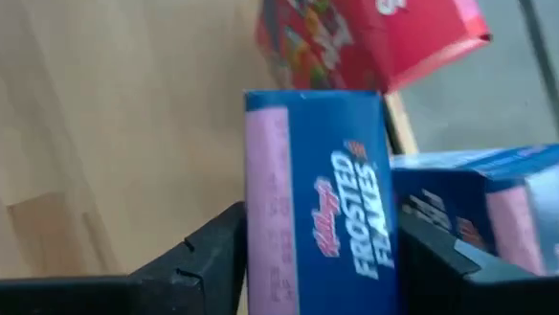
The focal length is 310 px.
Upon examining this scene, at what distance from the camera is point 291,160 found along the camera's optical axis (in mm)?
79

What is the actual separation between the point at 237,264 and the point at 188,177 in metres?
0.124

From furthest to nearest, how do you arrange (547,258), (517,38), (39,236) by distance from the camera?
(517,38)
(39,236)
(547,258)

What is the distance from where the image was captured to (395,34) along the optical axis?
0.089 meters

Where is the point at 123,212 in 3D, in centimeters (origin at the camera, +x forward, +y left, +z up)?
(19.0, 9.5, -3.3)

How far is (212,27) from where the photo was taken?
204mm

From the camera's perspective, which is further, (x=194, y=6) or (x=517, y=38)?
(x=517, y=38)

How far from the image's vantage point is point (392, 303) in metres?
0.072

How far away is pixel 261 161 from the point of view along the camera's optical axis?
0.264ft

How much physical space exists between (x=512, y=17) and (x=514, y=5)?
58mm

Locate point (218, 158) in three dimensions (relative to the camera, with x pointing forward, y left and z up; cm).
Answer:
(20.0, 3.9, -0.1)

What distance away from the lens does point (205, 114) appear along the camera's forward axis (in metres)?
0.200

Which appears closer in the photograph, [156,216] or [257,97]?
[257,97]

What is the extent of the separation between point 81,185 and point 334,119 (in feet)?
0.714

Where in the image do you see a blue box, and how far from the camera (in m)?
[323, 218], 0.075 m

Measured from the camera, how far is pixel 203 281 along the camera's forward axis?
0.060 meters

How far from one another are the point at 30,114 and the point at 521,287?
284mm

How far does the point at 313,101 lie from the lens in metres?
0.084
